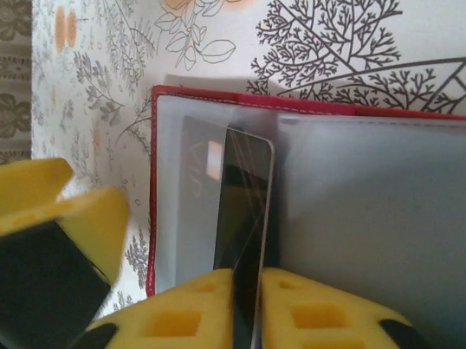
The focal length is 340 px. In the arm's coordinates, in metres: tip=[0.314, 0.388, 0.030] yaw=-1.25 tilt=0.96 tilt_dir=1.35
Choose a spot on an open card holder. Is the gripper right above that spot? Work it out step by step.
Open card holder: pixel (397, 224)
Spot straight below the gripper: (247, 283)
Offset right in the picture ~ 0.039 m
Offset up in the picture ~ 0.021 m
Picture right, in the arm's axes = (cos(yaw), sin(yaw)) = (cos(-1.25), sin(-1.25)) = (0.315, -0.949)
Picture up, in the arm's axes = (-sin(yaw), cos(yaw)) = (0.949, 0.315)
Move = offset right * picture right + offset up * picture up = 0.039 * (0.315, -0.949) + 0.021 * (0.949, 0.315) = (0.032, -0.030) m
Goal = tip + move = (0.314, 0.388) + (0.032, -0.030) = (0.346, 0.358) m
Distance to move = sqrt(0.032**2 + (-0.030)**2) = 0.044 m
Lined up (within 0.02 m)? 0.044 >= 0.02, so no
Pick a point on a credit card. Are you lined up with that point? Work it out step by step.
Credit card: pixel (245, 198)
Spot straight below the gripper: (247, 283)
Offset right in the picture ~ -0.004 m
Offset up in the picture ~ 0.022 m
Picture right, in the arm's axes = (cos(yaw), sin(yaw)) = (cos(-1.25), sin(-1.25)) = (0.315, -0.949)
Picture up, in the arm's axes = (-sin(yaw), cos(yaw)) = (0.949, 0.315)
Move = offset right * picture right + offset up * picture up = -0.004 * (0.315, -0.949) + 0.022 * (0.949, 0.315) = (0.020, 0.011) m
Goal = tip + move = (0.314, 0.388) + (0.020, 0.011) = (0.334, 0.399) m
Distance to move = sqrt(0.020**2 + 0.011**2) = 0.023 m
Lined up (within 0.02 m)? 0.023 >= 0.02, so no
